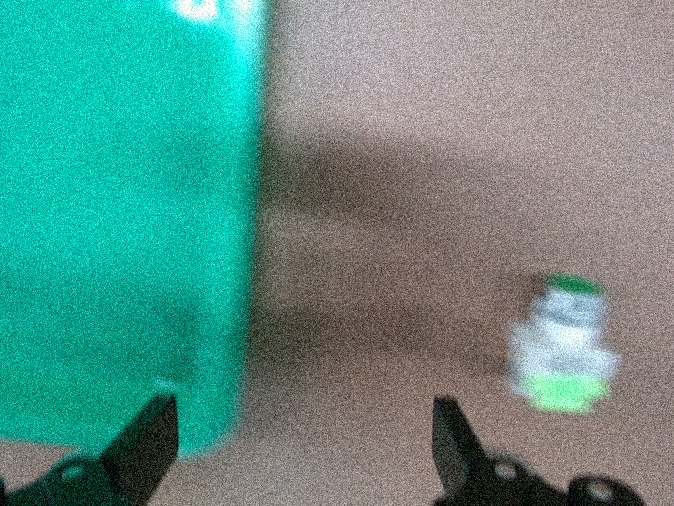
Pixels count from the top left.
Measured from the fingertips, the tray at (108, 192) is 6 in away.
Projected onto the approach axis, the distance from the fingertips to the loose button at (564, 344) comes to 2 in.
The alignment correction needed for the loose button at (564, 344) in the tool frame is 5 in to the right and 0 in up.
